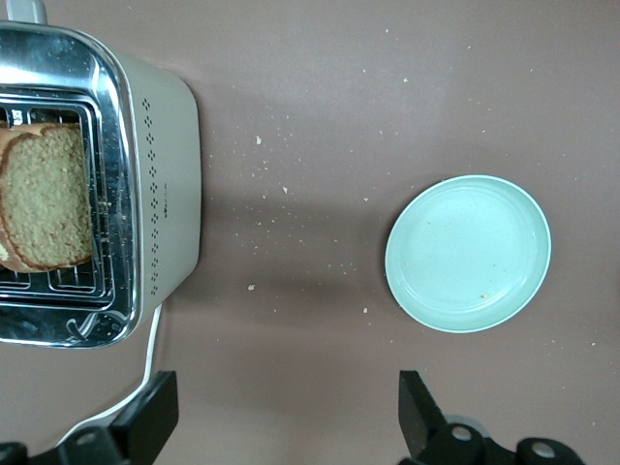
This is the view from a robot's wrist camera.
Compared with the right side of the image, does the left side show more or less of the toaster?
More.
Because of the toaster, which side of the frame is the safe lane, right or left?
Right.
